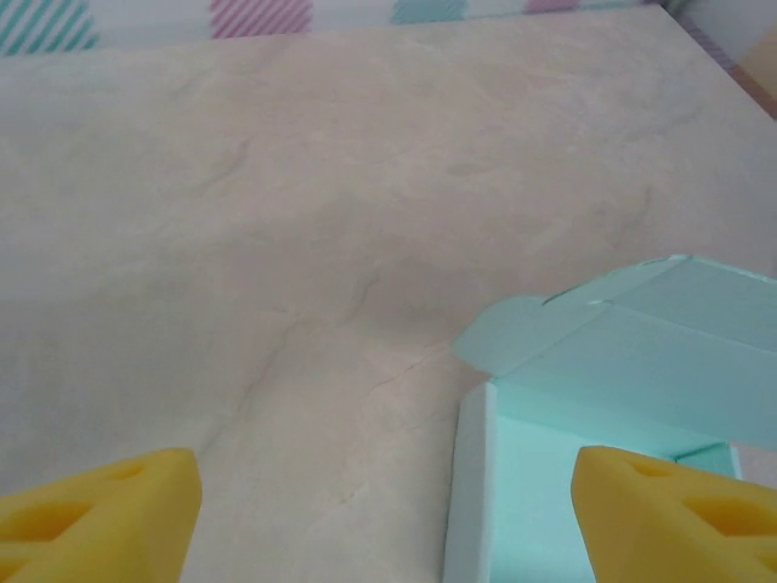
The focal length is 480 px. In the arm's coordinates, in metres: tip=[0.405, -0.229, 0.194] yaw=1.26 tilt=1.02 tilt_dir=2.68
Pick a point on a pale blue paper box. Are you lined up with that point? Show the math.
Pale blue paper box: pixel (651, 358)
Spot straight below the gripper: (303, 541)
Offset right in the image ≈ 0.129 m
Offset up in the image ≈ 0.060 m
Image right, in the arm's axes = (cos(yaw), sin(yaw)) = (cos(1.26), sin(1.26)) = (0.306, 0.952)
Image up, in the arm's axes = (-sin(yaw), cos(yaw)) = (-0.952, 0.306)
Move = offset right × image right + offset up × image up = 0.129 × (0.306, 0.952) + 0.060 × (-0.952, 0.306) = (-0.018, 0.141) m
Goal = tip + move = (0.405, -0.229) + (-0.018, 0.141) = (0.387, -0.088) m
Length of the move = √((-0.018)² + 0.141²) = 0.142 m
Lined up (within 0.02 m)? 0.142 ≥ 0.02, so no
